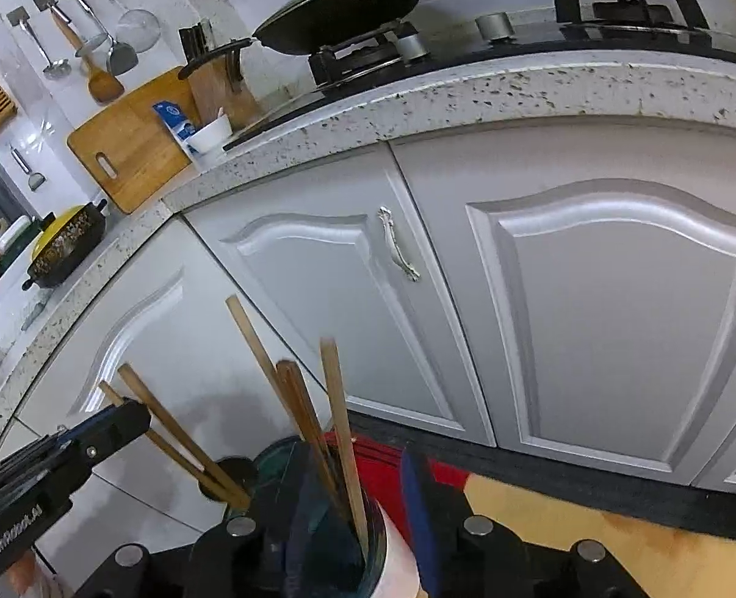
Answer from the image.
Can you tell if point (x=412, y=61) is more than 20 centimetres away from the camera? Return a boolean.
true
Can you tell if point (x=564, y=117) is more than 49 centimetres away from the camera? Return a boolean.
false
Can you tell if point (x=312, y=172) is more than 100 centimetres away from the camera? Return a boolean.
false
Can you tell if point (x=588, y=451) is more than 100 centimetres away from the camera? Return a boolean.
false
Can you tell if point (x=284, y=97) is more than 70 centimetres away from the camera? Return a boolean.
true
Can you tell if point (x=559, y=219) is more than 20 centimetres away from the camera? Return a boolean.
true
